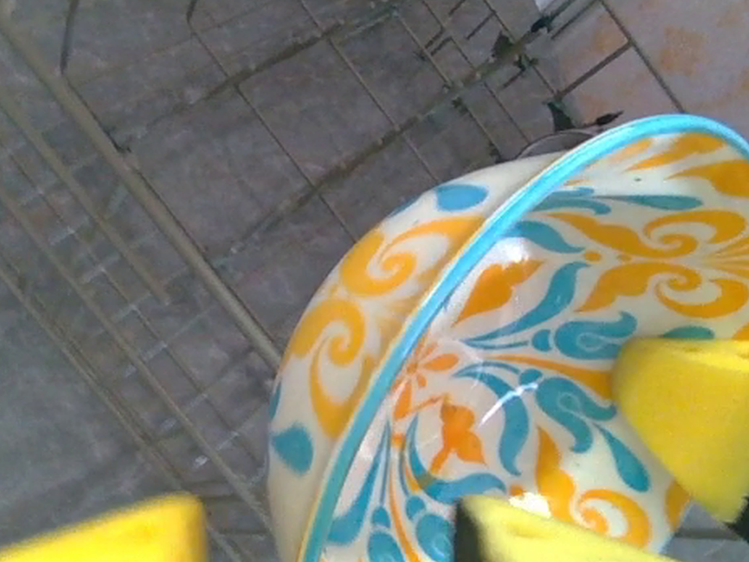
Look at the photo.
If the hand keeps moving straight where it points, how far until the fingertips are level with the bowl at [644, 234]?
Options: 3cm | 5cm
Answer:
5cm
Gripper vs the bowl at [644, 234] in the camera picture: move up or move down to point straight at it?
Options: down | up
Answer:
up
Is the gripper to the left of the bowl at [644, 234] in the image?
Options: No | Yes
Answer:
Yes
